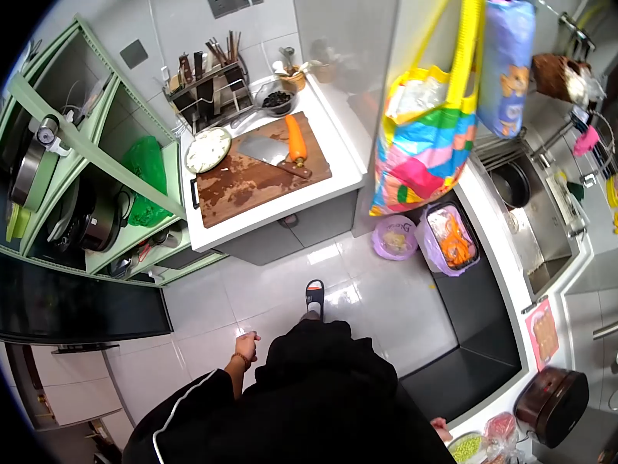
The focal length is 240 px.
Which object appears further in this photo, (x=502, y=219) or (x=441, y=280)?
(x=441, y=280)

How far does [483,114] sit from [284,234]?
3.750 feet

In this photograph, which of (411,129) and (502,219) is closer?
(411,129)

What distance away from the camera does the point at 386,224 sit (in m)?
1.316

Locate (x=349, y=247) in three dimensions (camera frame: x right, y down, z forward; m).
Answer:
(0.254, 0.100, 1.504)

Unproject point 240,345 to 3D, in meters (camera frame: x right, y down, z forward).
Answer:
(-0.199, 0.314, 0.594)

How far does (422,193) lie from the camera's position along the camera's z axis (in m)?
0.511

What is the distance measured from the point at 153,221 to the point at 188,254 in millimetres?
709

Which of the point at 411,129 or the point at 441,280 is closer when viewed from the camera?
the point at 411,129

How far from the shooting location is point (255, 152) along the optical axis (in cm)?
117.6

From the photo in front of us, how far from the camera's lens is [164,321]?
58.18 inches

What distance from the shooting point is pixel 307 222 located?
151.3 centimetres

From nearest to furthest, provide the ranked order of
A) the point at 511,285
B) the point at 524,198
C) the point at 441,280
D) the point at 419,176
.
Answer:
the point at 419,176
the point at 511,285
the point at 524,198
the point at 441,280

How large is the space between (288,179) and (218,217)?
0.254 m

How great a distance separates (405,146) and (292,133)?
0.415 m

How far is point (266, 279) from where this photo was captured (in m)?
1.540

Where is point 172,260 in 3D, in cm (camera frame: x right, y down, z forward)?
(-94.1, 18.8, 143.5)

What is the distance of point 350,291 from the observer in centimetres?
146.4

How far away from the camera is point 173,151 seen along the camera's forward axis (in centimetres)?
90.4

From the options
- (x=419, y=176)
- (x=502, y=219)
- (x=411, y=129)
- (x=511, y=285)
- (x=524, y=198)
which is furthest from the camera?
(x=524, y=198)

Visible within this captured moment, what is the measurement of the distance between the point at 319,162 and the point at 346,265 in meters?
0.913

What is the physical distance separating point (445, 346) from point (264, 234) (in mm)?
1318

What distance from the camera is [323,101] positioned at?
81.3 centimetres
